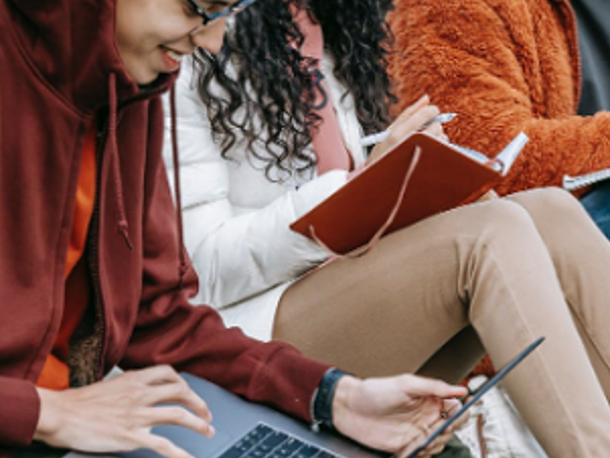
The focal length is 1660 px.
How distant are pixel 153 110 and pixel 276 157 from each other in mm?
459

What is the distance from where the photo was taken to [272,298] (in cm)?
314

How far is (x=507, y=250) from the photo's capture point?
291 cm

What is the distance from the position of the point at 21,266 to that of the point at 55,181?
140mm

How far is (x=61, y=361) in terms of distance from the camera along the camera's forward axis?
2.71m

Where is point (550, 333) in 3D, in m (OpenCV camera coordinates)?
(0.43, 0.18, 2.89)

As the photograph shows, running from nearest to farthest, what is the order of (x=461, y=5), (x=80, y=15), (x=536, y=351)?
(x=80, y=15) → (x=536, y=351) → (x=461, y=5)

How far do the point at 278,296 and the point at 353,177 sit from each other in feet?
1.19

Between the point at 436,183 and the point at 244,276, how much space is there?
43cm

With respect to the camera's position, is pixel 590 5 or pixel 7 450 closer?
pixel 7 450

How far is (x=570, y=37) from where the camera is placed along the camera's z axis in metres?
3.78

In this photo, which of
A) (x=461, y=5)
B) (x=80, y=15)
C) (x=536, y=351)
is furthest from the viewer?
(x=461, y=5)

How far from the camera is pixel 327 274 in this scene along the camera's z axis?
310 cm

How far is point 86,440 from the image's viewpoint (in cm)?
248

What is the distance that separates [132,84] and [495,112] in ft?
3.87

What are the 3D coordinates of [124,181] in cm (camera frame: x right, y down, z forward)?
(-30, -8, 273)

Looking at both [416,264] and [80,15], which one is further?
[416,264]

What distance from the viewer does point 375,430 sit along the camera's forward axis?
2.73m

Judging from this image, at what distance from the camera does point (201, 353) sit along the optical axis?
2850 millimetres

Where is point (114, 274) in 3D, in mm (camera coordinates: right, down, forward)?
(-308, 74, 2701)

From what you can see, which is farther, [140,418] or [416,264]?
[416,264]

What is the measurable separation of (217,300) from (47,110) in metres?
0.77

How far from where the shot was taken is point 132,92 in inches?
103
